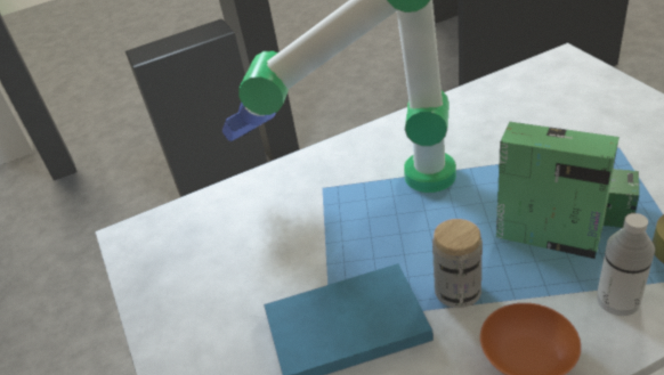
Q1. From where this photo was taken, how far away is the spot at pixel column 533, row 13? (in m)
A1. 2.701 m

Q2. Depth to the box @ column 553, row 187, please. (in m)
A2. 1.088 m

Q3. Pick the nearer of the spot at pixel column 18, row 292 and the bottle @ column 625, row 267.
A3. the bottle @ column 625, row 267

